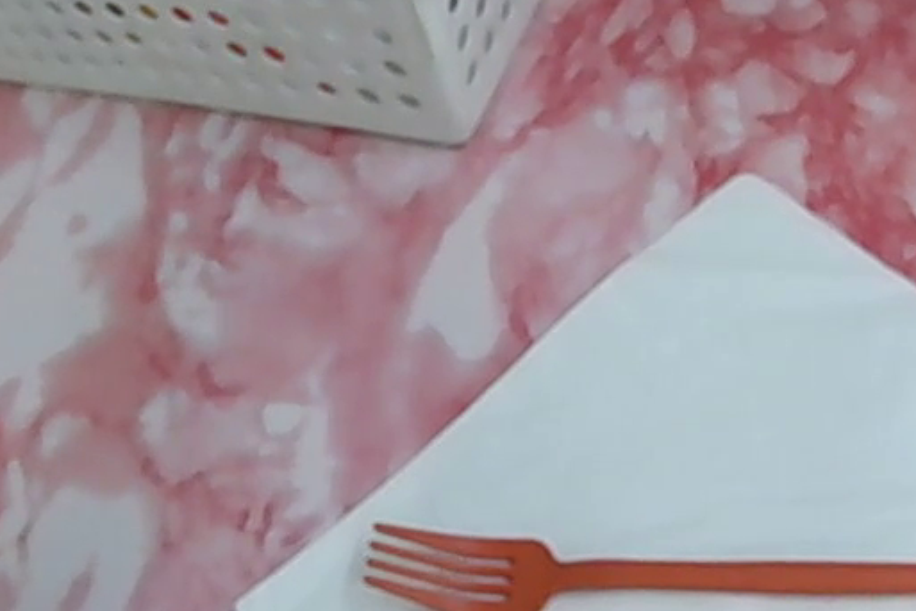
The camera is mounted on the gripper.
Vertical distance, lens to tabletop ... 290mm
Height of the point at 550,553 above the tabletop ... 0mm
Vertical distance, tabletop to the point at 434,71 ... 41mm
